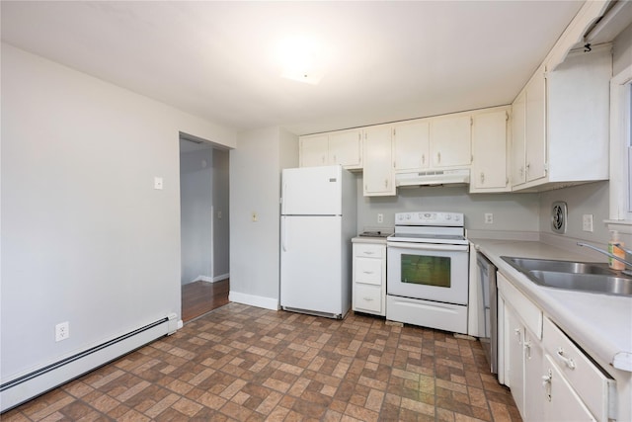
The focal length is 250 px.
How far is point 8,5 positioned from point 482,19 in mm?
2457

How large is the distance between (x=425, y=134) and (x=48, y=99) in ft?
10.6

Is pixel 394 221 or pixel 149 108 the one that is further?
pixel 394 221

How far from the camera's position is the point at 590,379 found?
0.74m

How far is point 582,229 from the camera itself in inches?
71.9

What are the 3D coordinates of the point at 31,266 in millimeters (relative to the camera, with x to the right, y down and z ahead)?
(-1848, 359, 1652)

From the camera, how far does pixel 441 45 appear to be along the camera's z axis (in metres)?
1.61

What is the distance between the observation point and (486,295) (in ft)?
6.35

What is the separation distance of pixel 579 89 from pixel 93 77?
3.36 m

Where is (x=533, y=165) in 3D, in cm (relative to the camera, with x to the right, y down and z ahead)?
(161, -34, 188)

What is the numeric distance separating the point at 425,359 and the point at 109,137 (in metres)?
3.13

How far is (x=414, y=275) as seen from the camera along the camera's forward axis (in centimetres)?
263

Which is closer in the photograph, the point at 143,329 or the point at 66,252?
the point at 66,252

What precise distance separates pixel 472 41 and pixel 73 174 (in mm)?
2848

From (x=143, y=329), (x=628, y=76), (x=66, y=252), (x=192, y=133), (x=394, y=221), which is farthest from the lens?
(x=394, y=221)

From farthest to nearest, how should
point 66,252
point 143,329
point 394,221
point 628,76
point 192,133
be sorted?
point 394,221 → point 192,133 → point 143,329 → point 66,252 → point 628,76

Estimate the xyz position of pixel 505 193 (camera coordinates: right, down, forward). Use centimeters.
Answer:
(208, -20, 280)

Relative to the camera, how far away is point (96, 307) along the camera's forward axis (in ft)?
6.49

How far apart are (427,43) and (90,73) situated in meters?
2.42

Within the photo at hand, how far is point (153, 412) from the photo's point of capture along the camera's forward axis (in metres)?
1.53

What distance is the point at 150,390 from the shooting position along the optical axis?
1.72 m

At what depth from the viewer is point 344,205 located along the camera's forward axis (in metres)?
2.97
